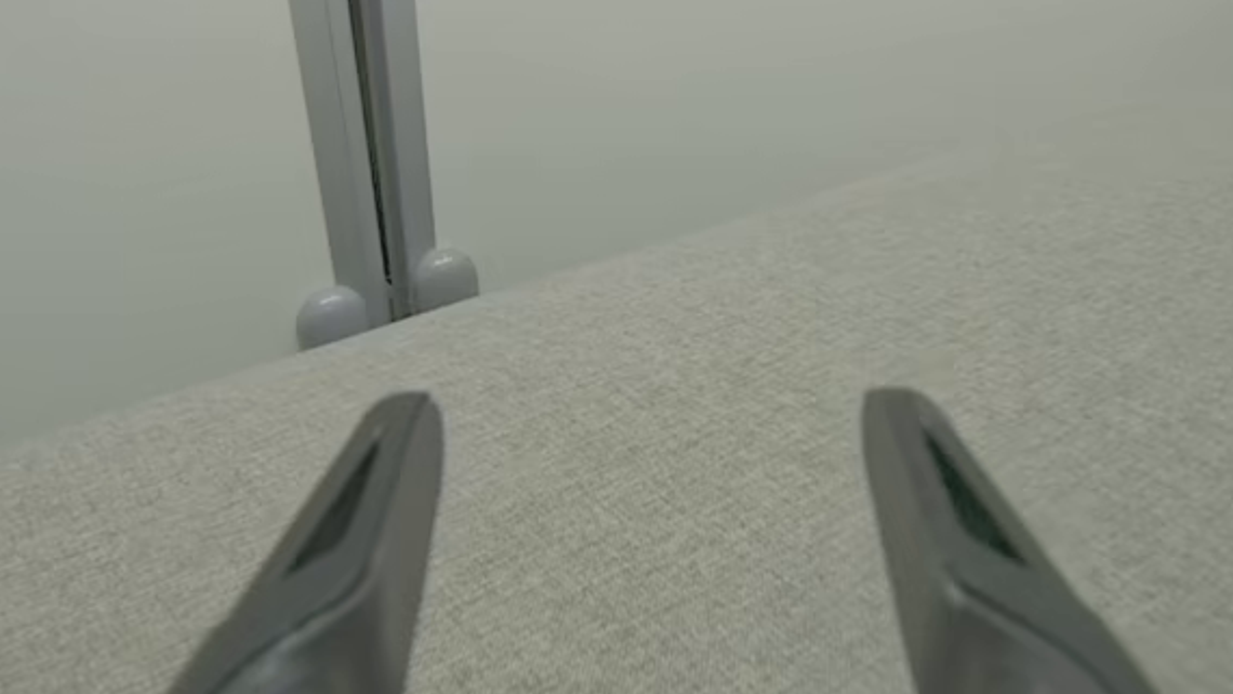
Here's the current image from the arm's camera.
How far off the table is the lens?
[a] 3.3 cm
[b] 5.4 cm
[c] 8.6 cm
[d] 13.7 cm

[d] 13.7 cm

